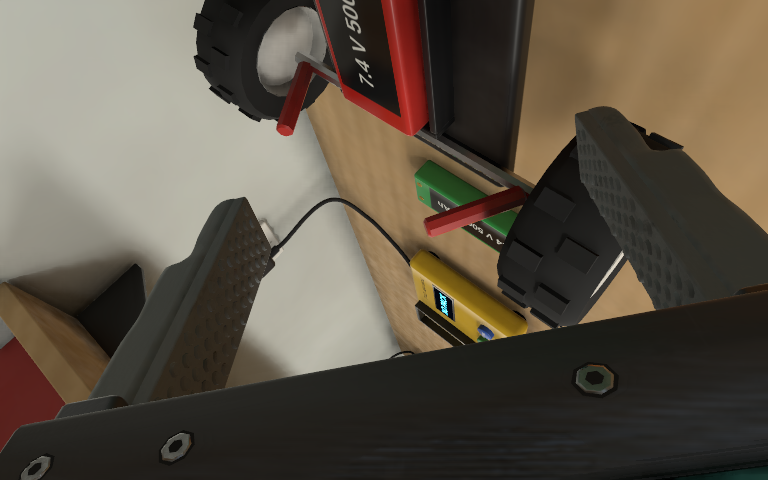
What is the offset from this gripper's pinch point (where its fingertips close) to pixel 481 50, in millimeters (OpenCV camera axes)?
(30, -58, 54)

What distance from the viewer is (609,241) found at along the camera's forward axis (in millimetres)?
193

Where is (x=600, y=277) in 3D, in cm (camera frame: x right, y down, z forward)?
(8.1, 1.4, 20.0)

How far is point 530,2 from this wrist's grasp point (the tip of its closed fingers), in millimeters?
83

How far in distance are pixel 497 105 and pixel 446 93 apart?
0.024 metres

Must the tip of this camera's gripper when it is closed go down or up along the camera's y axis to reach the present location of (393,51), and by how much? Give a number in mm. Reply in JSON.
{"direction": "up", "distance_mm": 57}

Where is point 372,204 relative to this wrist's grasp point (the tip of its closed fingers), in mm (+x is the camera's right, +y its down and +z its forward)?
(-23, -34, 581)

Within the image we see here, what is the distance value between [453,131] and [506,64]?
65 mm

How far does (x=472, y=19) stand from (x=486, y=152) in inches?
2.92

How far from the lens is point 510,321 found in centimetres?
63.7

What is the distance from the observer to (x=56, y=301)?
20.66 inches

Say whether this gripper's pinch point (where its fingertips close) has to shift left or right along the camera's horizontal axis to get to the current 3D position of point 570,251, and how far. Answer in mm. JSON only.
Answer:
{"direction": "right", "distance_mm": 62}

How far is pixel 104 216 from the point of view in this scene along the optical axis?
51.3 cm

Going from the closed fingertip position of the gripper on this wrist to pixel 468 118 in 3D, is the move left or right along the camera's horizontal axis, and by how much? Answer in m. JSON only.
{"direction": "right", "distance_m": 0.032}

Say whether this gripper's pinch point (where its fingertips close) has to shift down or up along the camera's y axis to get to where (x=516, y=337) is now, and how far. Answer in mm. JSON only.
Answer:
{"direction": "down", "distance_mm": 27}

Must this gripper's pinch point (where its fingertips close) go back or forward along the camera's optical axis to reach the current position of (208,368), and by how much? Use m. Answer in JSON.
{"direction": "back", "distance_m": 0.037}

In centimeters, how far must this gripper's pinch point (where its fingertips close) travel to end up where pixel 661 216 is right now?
7.1

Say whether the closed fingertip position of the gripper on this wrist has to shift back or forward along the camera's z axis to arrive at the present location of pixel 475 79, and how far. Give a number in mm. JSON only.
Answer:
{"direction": "forward", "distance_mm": 70}

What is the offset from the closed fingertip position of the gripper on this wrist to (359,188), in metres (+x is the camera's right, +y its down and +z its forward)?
(-0.040, -0.054, 0.569)

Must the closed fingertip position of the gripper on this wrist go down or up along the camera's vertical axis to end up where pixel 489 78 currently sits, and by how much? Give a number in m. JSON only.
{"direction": "up", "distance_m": 0.050}
